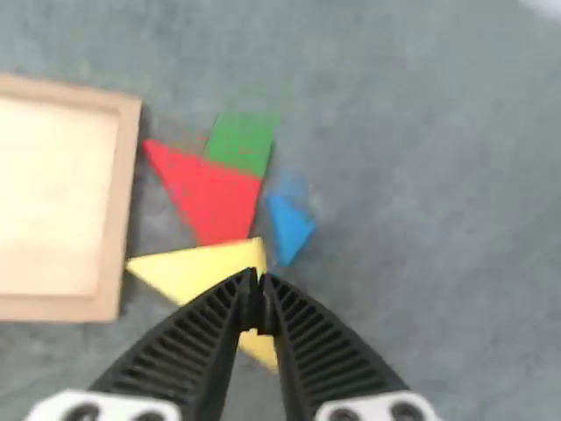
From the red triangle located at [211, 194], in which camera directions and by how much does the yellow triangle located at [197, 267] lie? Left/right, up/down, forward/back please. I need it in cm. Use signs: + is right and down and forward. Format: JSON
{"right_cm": -0.4, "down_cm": 3.8, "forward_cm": -1.7}
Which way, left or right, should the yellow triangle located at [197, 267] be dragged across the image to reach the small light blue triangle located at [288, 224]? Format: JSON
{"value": "right"}
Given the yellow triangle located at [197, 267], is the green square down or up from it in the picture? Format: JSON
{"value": "up"}
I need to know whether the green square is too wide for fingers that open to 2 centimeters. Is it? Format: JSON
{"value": true}
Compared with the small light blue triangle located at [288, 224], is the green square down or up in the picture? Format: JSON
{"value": "up"}
